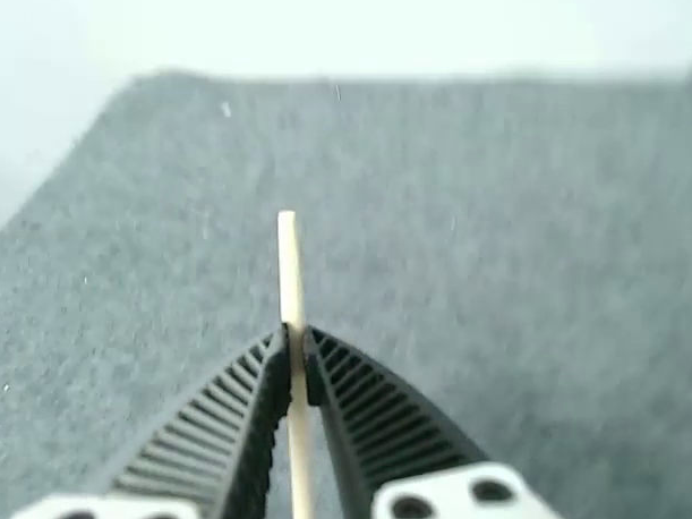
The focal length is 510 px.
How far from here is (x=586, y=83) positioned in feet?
1.143

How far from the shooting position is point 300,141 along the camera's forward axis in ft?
1.219

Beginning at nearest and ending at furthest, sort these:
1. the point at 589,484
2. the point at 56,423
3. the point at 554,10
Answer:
the point at 589,484 < the point at 56,423 < the point at 554,10

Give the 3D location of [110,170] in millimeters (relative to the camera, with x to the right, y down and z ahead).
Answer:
(-181, -68, 392)

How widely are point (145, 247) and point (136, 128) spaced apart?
0.135 metres

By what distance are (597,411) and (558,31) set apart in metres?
0.260

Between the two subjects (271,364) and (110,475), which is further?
(271,364)

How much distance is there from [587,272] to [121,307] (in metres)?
0.266

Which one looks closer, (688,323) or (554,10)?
(688,323)

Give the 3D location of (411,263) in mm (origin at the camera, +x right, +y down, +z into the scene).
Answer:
(37, 2, 291)

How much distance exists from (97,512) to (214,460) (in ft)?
0.061

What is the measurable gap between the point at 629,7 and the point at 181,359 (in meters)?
0.352

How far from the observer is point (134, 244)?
341mm

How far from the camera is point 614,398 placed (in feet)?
0.757

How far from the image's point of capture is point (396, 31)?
38.7 cm

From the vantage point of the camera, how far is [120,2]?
42.7cm

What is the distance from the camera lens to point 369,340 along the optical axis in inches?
10.53

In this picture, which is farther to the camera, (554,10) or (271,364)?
(554,10)

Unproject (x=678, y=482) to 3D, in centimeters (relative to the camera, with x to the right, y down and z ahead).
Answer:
(13.4, 9.0, 20.8)

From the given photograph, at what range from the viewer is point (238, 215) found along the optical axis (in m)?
0.339

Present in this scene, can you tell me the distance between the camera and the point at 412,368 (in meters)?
0.254

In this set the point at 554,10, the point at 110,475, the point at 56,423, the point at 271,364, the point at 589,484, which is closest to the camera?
the point at 110,475

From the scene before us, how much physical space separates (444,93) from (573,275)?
0.560 feet
